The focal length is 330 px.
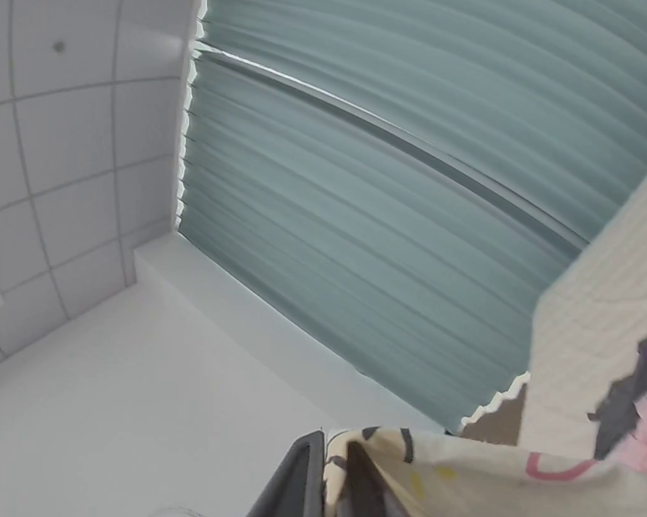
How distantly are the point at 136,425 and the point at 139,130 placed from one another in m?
2.056

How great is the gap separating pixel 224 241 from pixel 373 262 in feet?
4.211

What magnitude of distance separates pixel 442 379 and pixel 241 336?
1.447 m

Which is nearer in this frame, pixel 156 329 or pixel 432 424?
pixel 432 424

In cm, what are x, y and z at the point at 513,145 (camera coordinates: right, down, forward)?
(82.7, -49.4, 126.3)

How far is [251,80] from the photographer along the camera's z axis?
1805 mm

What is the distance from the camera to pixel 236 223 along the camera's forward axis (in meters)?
2.418

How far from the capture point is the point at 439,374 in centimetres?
201.9

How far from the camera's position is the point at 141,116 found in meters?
1.946

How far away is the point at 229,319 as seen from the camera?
2369 mm

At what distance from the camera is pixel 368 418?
2.082 meters

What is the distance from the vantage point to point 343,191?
1830 mm

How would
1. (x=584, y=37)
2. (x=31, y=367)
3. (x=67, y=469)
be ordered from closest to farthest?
(x=584, y=37) → (x=67, y=469) → (x=31, y=367)

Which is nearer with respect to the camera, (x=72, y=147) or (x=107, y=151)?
(x=72, y=147)

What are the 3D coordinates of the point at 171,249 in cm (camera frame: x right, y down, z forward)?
(-133.9, -8.1, 270.4)

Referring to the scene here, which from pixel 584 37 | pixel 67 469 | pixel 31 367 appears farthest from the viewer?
pixel 31 367

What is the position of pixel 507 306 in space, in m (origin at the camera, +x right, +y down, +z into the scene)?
(0.987, 0.248, 1.594)

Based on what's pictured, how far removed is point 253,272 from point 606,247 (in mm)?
2241

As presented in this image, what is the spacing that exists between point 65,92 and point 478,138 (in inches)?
85.30

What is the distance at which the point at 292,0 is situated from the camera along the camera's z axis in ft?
4.833

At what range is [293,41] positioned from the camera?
5.158 ft

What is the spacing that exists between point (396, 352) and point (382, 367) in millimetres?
197
